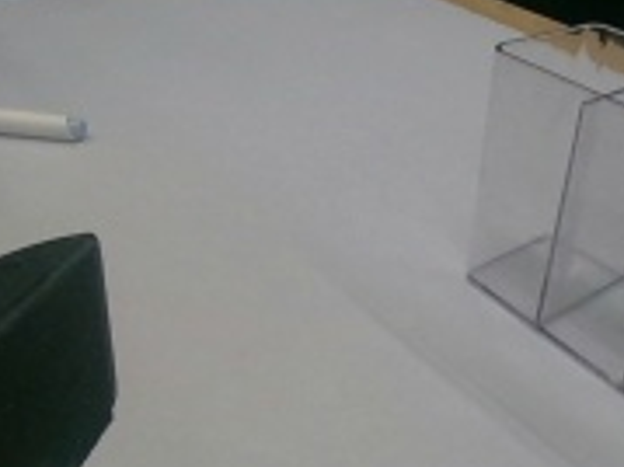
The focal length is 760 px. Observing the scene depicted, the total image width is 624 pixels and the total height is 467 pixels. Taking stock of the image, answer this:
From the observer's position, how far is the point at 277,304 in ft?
0.983

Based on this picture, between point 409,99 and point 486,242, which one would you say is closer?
point 486,242

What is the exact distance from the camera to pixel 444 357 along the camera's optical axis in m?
0.276

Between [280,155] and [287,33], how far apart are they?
19.6 centimetres

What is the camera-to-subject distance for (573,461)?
0.773ft

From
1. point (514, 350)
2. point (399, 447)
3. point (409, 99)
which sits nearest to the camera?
point (399, 447)

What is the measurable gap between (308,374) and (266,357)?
0.056ft

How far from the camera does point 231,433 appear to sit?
0.245 m

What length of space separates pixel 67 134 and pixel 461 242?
0.695 ft

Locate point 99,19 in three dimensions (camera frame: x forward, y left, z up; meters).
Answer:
(0.568, 0.155, 0.158)

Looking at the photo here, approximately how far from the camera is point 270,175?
0.384 meters

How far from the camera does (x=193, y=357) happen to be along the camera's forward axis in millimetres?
274

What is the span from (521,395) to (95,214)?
0.203 m

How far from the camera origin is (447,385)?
264mm

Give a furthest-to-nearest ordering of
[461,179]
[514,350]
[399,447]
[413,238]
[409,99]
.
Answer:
[409,99] → [461,179] → [413,238] → [514,350] → [399,447]

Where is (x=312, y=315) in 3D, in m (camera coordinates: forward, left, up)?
(0.295, -0.001, -0.031)

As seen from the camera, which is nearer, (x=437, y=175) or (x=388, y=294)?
(x=388, y=294)

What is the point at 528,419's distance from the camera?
25.0cm

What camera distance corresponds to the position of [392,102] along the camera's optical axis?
1.533ft

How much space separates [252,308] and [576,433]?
12.7cm

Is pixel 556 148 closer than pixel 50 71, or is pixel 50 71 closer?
pixel 556 148

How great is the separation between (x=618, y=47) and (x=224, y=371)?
188 millimetres

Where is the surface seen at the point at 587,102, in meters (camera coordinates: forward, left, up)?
(0.224, -0.085, 0.040)
